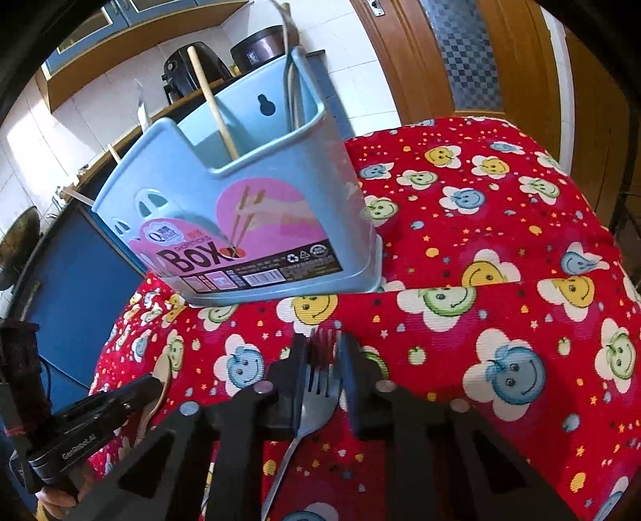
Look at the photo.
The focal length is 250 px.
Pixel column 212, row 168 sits 9.0 cm from the camera.
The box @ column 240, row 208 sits 10.5 cm from the camera.
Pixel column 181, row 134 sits 7.5 cm from the camera.
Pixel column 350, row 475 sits 8.1 cm from the camera.
